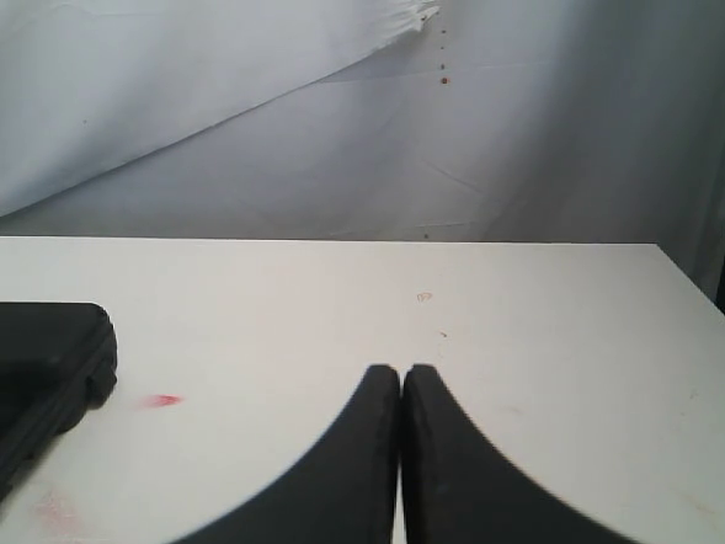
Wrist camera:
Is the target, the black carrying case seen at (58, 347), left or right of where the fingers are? Left for the black carrying case seen at (58, 347).
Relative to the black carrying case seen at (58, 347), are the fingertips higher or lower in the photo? The fingertips are lower in the photo.
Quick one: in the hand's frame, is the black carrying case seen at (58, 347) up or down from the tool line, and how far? Move the gripper 0.115 metres down.
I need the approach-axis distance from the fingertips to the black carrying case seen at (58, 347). Something like 0.263 metres.
